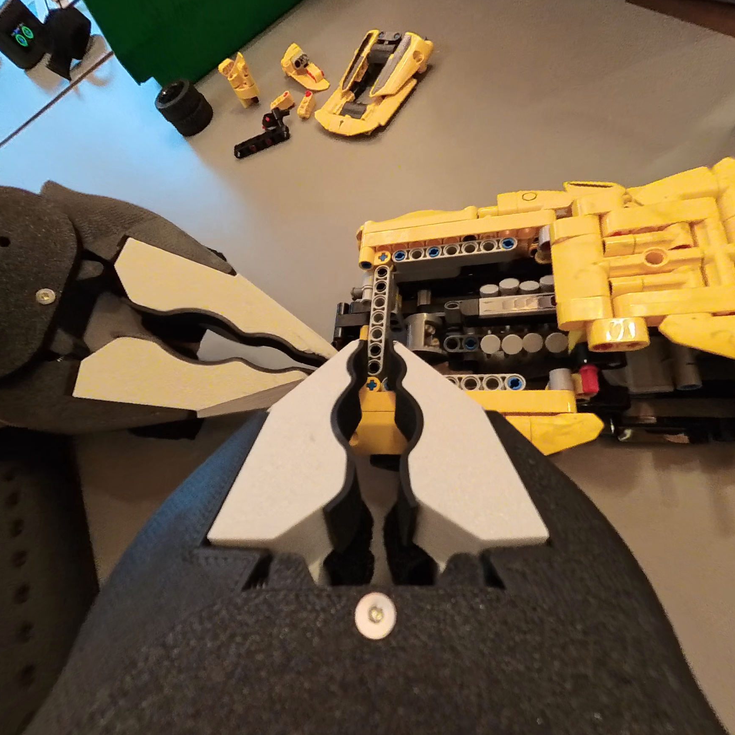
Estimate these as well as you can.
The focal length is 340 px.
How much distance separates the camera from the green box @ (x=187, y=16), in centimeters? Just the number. 36.3
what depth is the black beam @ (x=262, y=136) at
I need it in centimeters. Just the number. 31.1
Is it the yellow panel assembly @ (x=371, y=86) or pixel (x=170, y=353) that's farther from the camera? yellow panel assembly @ (x=371, y=86)
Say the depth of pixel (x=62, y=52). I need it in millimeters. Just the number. 536
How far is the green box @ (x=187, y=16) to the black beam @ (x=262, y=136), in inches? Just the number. 7.0
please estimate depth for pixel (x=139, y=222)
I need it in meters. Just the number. 0.140
